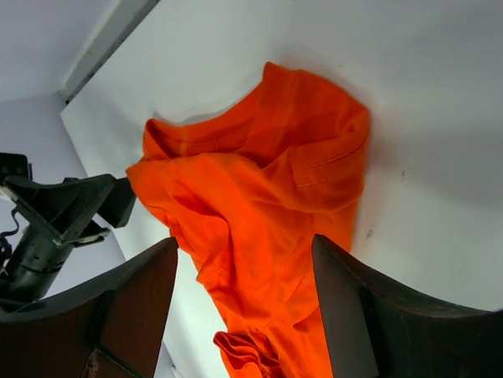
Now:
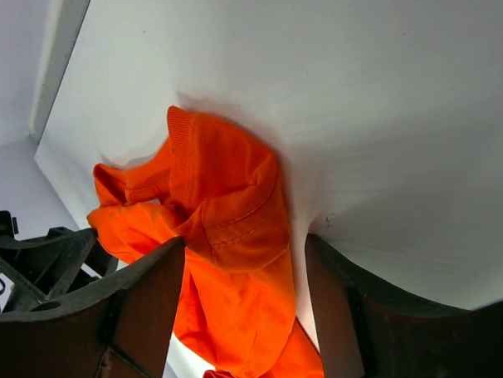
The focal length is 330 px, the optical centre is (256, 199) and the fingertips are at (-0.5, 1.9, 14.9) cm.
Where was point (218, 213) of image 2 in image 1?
[309, 156]
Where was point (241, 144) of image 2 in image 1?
[336, 100]
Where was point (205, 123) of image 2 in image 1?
[304, 78]
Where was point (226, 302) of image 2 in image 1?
[276, 252]
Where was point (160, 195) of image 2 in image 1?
[221, 150]
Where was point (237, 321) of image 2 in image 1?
[283, 271]
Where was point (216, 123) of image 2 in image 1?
[315, 79]
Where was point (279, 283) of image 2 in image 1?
[346, 229]
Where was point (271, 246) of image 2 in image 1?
[351, 190]
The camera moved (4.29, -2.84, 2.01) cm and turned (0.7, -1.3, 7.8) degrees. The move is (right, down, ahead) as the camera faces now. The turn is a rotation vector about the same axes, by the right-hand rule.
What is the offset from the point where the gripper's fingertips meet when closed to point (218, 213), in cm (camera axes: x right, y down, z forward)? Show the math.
In image 1: (309, 156)
Lens distortion: small
Corrected for the turn = (309, 156) rotated by (-0.7, 1.3, -7.8) degrees = (311, 153)
Shift in x = 311 - 218 = 93 px
Pixels from centre = 311 - 256 = 55 px
Depth = (focal length × move right - pixels from centre × move ahead) / shift = (330 × 4.29 - 55 × 2.01) / 93 = (1415.7 - 110.55) / 93 = 1305.15 / 93 = 14.0 cm
Right of the camera = (x - centre x) × depth / focal length = (218 - 256) × 14.0 / 330 = -1.6 cm
Down from the camera = (y - centre y) × depth / focal length = (213 - 199) × 14.0 / 330 = 0.6 cm
From the fingertips = (right, down, depth) - fingertips = (-1.6, 0.6, 14.0) - (-0.5, 1.9, 14.9) = (-1.1, -1.3, -0.9) cm
Is that point where the fingertips would close? maybe
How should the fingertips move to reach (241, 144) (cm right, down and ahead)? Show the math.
In image 1: (336, 100)
Lens distortion: small
Corrected for the turn = (336, 100) rotated by (-0.7, 1.3, -7.8) degrees = (330, 93)
Shift in x = 330 - 241 = 89 px
Pixels from centre = 330 - 256 = 74 px
Depth = (focal length × move right - pixels from centre × move ahead) / shift = (330 × 4.29 - 74 × 2.01) / 89 = (1415.7 - 148.74) / 89 = 1266.96 / 89 = 14.2 cm
Right of the camera = (x - centre x) × depth / focal length = (241 - 256) × 14.2 / 330 = -0.6 cm
Down from the camera = (y - centre y) × depth / focal length = (144 - 199) × 14.2 / 330 = -2.4 cm
From the fingertips = (right, down, depth) - fingertips = (-0.6, -2.4, 14.2) - (-0.5, 1.9, 14.9) = (-0.1, -4.3, -0.7) cm
Is that point where the fingertips would close? no
